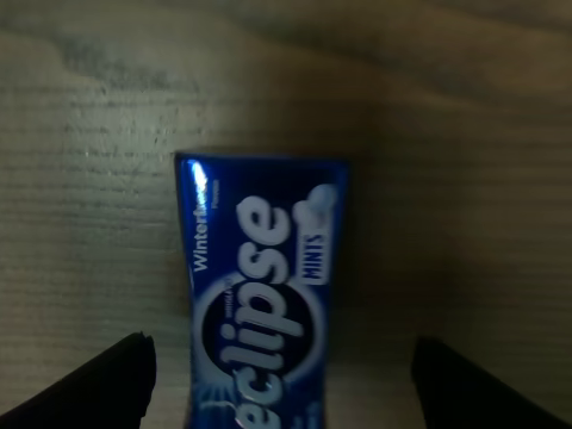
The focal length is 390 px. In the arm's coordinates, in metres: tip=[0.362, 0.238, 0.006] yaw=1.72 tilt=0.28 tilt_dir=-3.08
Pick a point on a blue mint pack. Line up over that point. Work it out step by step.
Blue mint pack: pixel (263, 297)
Where the gripper would land: (289, 338)
Error right in the picture: about -0.007 m
Error up in the picture: about 0.014 m
Picture right, in the arm's axes = (cos(yaw), sin(yaw)) = (cos(1.72), sin(1.72)) = (-0.149, 0.989)
Picture up, in the arm's axes = (-sin(yaw), cos(yaw)) = (-0.989, -0.149)
Move = error right * picture right + error up * picture up = -0.007 * (-0.149, 0.989) + 0.014 * (-0.989, -0.149) = (-0.013, -0.009) m
Goal = tip + move = (0.362, 0.238) + (-0.013, -0.009) = (0.349, 0.229) m
Length of the move = sqrt((-0.013)^2 + (-0.009)^2) = 0.016 m
Already lined up (within 0.02 m)? 0.016 < 0.02, so yes
